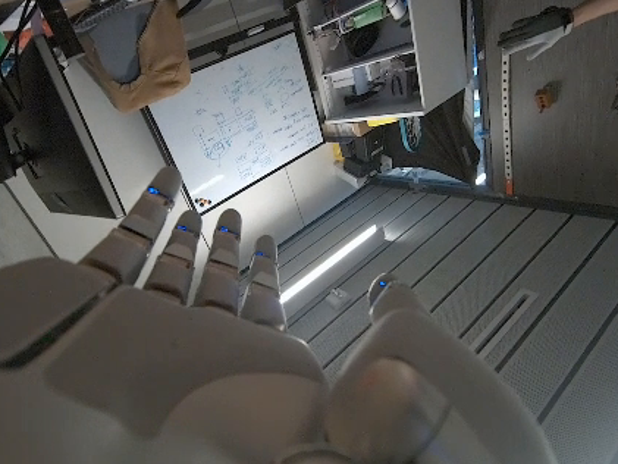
Depth ordering question: the surface at [65, 150] in front of the surface at [237, 106] relative to the camera?
A) No
B) Yes
B
Work out how far the surface at [272, 27] is from the surface at [348, 216].
A) 1.53 meters
B) 0.94 meters
C) 0.59 meters
A
is the camera less than 2 meters away from the surface at [348, 216]
A) Yes
B) No
B
